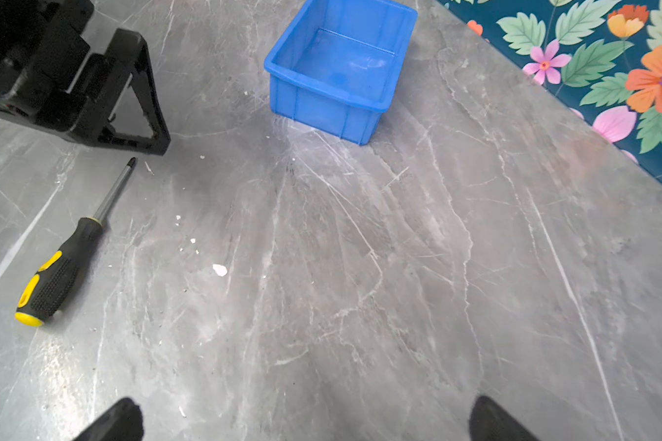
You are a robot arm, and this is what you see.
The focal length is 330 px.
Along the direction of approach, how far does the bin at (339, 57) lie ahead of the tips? Approximately 43.7 centimetres.
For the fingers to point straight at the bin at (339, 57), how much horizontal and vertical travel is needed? Right: 6.4 centimetres, up: 7.6 centimetres.
